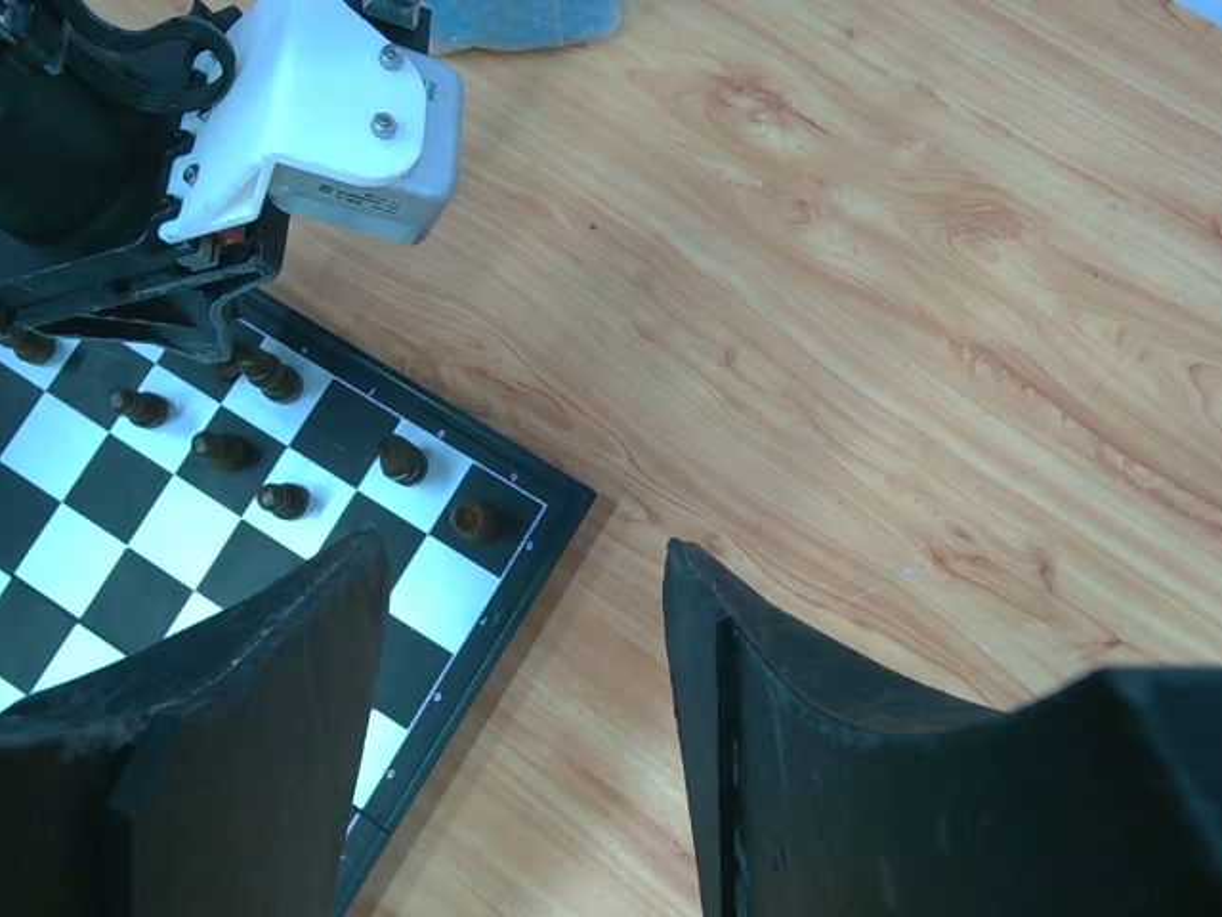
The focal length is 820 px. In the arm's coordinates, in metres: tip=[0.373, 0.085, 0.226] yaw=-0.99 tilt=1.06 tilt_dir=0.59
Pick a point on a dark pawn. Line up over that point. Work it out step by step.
Dark pawn: at (403, 459)
Where the gripper would land: (551, 582)
Offset right in the picture ≈ -0.056 m
Offset up in the picture ≈ 0.046 m
Picture right, in the arm's axes = (cos(yaw), sin(yaw)) = (cos(-0.99), sin(-0.99)) = (0.549, -0.836)
Picture up, in the arm's axes = (-sin(yaw), cos(yaw)) = (0.836, 0.549)
Move = offset right × picture right + offset up × picture up = -0.056 × (0.549, -0.836) + 0.046 × (0.836, 0.549) = (0.008, 0.072) m
Goal = tip + move = (0.373, 0.085) + (0.008, 0.072) = (0.381, 0.157) m
Length of the move = √(0.008² + 0.072²) = 0.072 m
Lined up already (within 0.02 m)? 0.072 ≥ 0.02, so no
